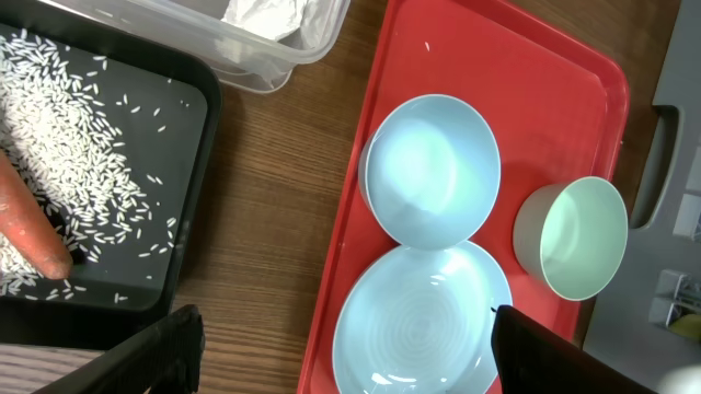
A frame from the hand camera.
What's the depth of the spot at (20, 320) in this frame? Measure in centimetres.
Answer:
About 21.6 cm
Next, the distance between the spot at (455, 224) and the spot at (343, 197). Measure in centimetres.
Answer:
About 10.0 cm
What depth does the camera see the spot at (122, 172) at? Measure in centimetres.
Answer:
About 23.8 cm
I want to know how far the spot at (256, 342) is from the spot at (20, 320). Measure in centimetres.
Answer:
About 15.0 cm
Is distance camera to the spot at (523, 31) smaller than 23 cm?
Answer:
No
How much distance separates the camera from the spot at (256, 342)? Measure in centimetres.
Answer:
About 28.4 cm
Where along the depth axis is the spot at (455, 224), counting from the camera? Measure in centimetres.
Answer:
About 30.7 cm
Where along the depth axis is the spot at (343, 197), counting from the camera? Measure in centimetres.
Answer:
About 29.4 cm
